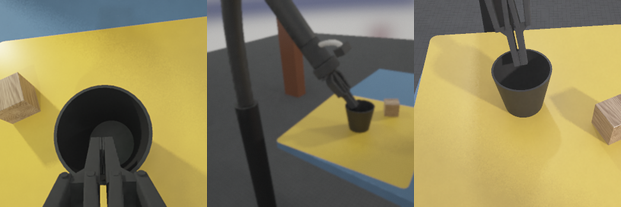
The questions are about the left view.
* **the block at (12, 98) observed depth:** 9.1 in.
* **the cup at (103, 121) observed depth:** 9.5 in.
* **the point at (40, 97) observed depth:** 10.9 in.
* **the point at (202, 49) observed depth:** 10.3 in.
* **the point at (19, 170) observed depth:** 9.6 in.
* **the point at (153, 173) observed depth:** 8.6 in.
